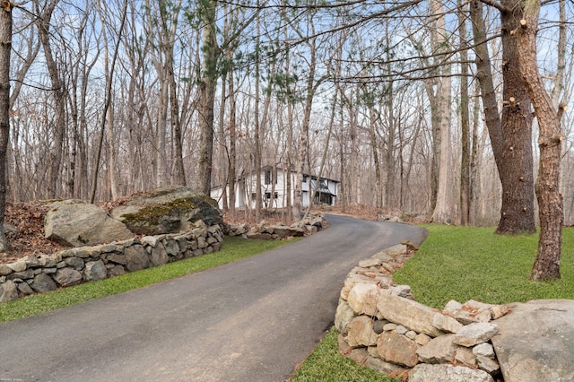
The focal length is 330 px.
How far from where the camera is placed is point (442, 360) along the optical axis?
9.70 ft

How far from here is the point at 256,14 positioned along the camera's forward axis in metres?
5.97

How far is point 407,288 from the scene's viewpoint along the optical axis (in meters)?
4.19

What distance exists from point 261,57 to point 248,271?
183 inches

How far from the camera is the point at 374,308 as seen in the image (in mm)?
3941

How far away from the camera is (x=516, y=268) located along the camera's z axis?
5809 mm

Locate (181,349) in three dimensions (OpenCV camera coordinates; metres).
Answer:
(-1.24, 1.86, 3.91)

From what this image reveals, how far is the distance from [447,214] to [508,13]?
41.0 feet

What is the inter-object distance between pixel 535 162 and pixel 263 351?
4440cm

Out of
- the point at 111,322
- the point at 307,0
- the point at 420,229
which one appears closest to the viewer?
the point at 111,322

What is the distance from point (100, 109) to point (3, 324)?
24.9 metres

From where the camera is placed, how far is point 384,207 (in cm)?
3891

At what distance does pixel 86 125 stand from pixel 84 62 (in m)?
9.02

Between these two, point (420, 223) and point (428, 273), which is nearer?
point (428, 273)

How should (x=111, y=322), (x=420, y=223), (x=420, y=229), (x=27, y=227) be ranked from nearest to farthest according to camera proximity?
1. (x=111, y=322)
2. (x=27, y=227)
3. (x=420, y=229)
4. (x=420, y=223)

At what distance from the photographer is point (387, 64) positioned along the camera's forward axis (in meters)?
7.49

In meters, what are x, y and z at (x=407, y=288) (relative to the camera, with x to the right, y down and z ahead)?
(1.52, 1.23, 4.19)

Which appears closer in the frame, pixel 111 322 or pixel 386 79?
pixel 111 322

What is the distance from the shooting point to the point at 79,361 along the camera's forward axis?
3.61 meters

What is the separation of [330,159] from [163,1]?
1630 inches

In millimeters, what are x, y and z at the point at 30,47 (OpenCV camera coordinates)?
(-12628, -7099, 16375)

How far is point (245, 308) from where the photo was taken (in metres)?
5.28
